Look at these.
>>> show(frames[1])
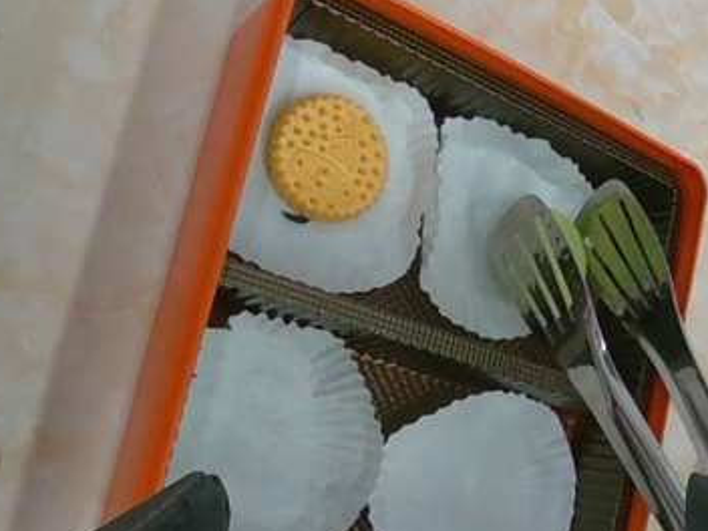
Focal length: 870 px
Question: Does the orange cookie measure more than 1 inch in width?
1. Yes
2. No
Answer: 1

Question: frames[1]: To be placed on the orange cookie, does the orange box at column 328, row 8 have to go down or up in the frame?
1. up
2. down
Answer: 2

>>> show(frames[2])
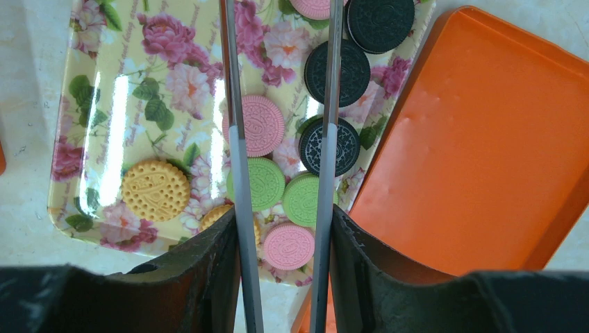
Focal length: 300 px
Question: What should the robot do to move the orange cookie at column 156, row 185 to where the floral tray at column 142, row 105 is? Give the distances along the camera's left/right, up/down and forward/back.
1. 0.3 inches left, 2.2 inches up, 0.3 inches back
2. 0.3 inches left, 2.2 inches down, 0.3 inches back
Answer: 1

